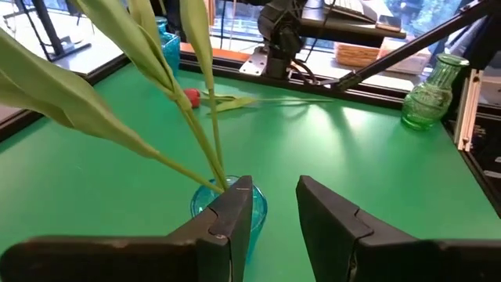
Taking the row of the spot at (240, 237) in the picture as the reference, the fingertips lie above it.
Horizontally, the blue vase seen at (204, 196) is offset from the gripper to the left.
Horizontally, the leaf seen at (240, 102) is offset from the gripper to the left.
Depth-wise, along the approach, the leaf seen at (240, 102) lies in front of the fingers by 40.6 cm.
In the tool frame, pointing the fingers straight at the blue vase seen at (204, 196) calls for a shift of 5.4 cm to the left and 6.9 cm down.
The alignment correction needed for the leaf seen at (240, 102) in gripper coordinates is 3.5 cm to the left and 4.0 cm down.
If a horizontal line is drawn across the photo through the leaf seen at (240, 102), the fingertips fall below it.
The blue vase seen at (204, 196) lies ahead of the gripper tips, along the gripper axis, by 10.5 cm.
